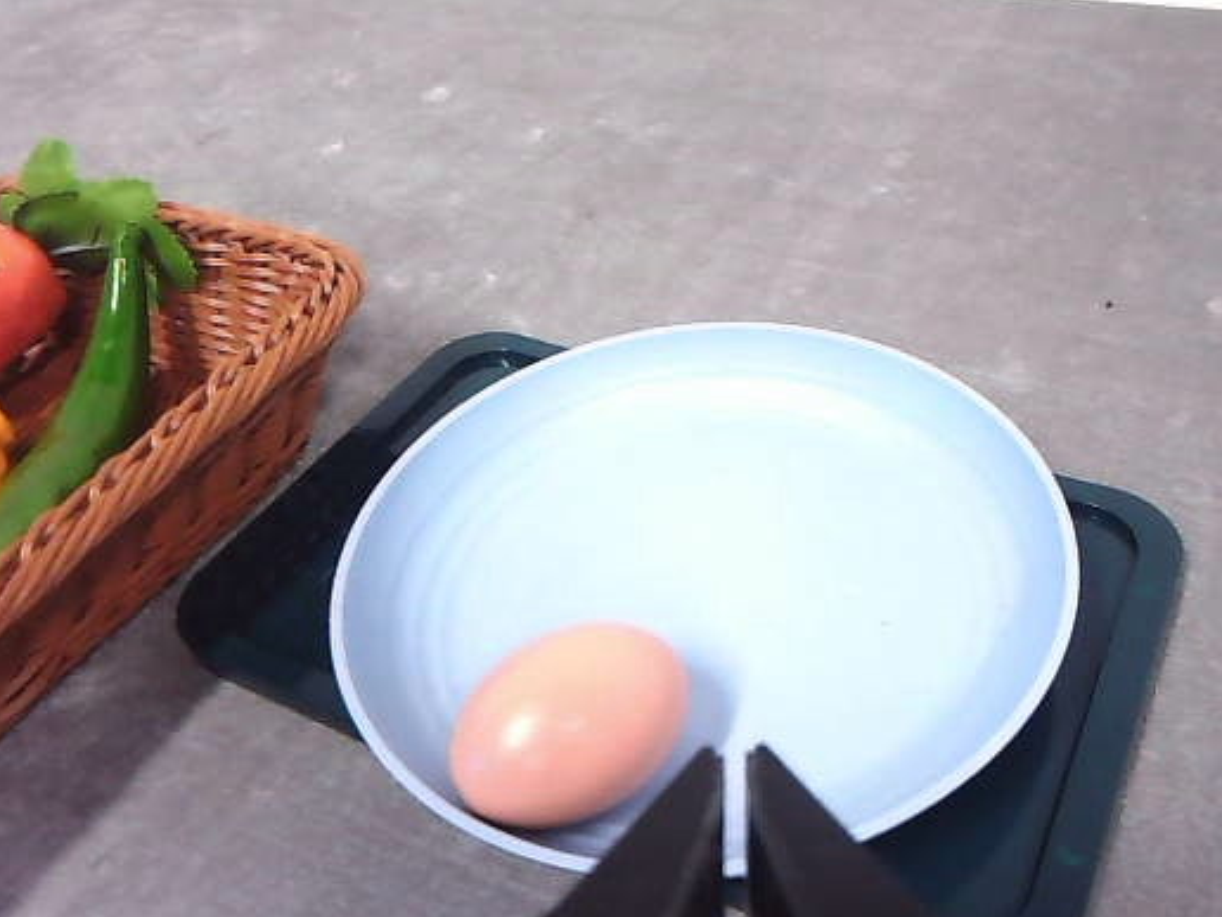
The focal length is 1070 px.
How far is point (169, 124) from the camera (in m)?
0.569
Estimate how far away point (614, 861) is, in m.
0.094
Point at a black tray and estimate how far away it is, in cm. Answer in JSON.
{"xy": [1092, 735], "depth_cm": 26.9}
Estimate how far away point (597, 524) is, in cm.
32.9
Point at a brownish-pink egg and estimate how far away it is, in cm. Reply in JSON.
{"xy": [571, 726], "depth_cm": 24.0}
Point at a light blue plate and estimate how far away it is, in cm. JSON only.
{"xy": [804, 524], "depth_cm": 32.3}
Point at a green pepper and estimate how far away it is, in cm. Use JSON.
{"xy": [81, 406], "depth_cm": 34.3}
